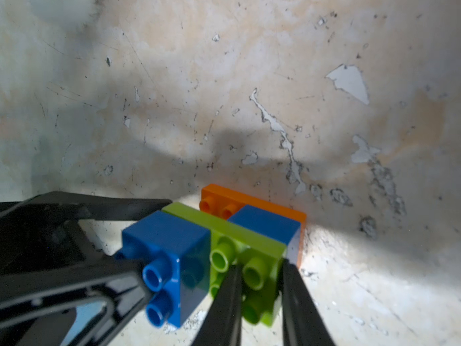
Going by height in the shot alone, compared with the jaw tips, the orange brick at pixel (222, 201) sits higher.
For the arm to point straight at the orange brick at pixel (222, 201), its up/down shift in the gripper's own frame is 11 millimetres up.
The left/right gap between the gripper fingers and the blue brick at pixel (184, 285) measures 28 millimetres left.
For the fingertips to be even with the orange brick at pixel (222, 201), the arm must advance 33 millimetres.
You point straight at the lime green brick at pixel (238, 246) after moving 7 millimetres left and 17 millimetres up.
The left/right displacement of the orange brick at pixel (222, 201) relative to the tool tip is 18 millimetres left.
